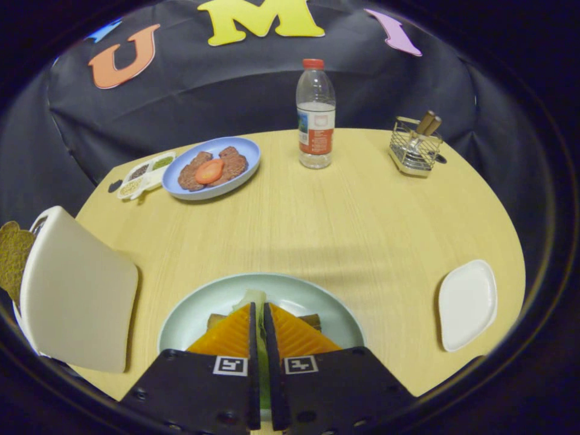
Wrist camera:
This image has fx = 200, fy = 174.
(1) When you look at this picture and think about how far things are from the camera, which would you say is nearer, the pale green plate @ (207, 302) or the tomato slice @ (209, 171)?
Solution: the pale green plate
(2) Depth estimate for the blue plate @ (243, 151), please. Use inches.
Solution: 15.5 inches
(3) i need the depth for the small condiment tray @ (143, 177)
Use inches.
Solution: 14.0 inches
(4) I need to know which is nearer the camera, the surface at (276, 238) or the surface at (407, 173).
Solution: the surface at (276, 238)
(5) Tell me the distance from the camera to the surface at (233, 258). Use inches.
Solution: 9.1 inches
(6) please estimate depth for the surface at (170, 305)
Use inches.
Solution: 7.0 inches
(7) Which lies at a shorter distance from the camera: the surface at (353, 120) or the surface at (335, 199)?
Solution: the surface at (335, 199)
